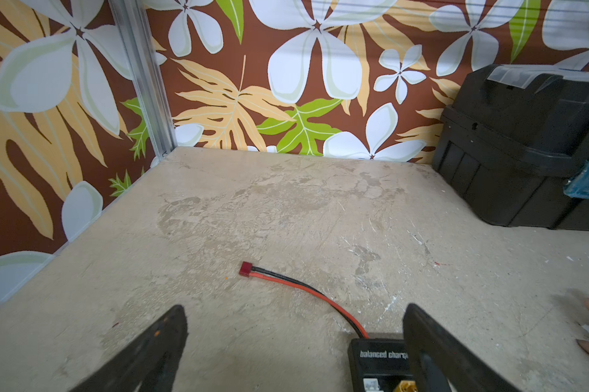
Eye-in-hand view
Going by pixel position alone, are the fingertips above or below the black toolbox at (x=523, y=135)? Below.
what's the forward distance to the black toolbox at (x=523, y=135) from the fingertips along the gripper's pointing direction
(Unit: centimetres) 21.2 cm.
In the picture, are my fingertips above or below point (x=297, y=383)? Above.
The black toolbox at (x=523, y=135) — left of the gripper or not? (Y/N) N.
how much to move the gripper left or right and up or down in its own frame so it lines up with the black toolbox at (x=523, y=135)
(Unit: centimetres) 28.1 cm to the right and 2.4 cm up.
